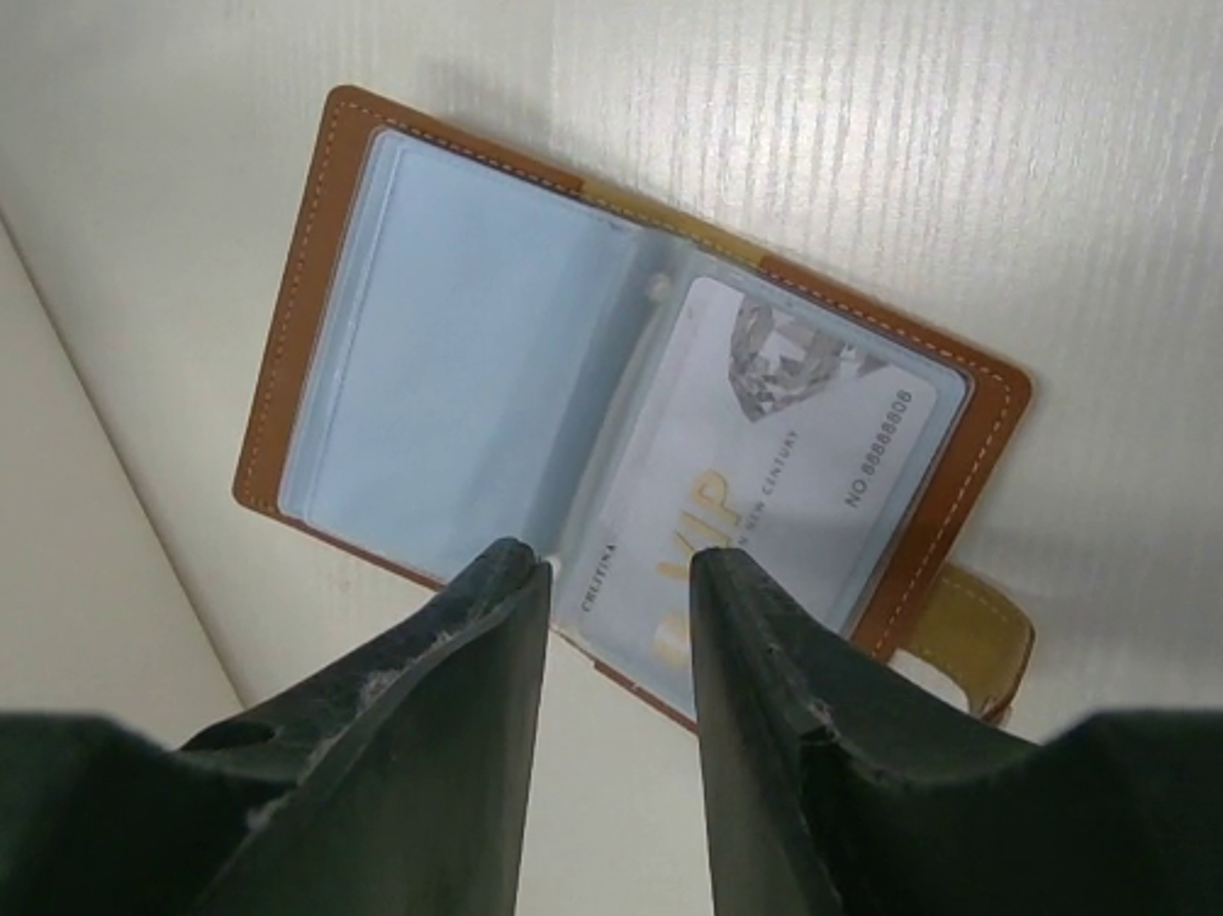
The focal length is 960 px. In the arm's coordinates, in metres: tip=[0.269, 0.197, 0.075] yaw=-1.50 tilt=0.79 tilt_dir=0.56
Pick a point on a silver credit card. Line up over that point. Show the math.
Silver credit card: at (773, 476)
Spot straight below the gripper: (736, 484)
Offset right in the image ≈ 0.008 m
Offset up in the image ≈ 0.002 m
Image right, in the arm's axes = (cos(yaw), sin(yaw)) = (cos(-1.50), sin(-1.50)) = (0.071, -0.997)
Image up, in the arm's axes = (-sin(yaw), cos(yaw)) = (0.997, 0.071)
Move = offset right * image right + offset up * image up = 0.008 * (0.071, -0.997) + 0.002 * (0.997, 0.071) = (0.003, -0.008) m
New position = tip + move = (0.269, 0.197) + (0.003, -0.008) = (0.272, 0.189) m
Distance to move = sqrt(0.003^2 + (-0.008)^2) = 0.009 m
Lined up before the move (within 0.02 m)? 0.009 < 0.02, so yes
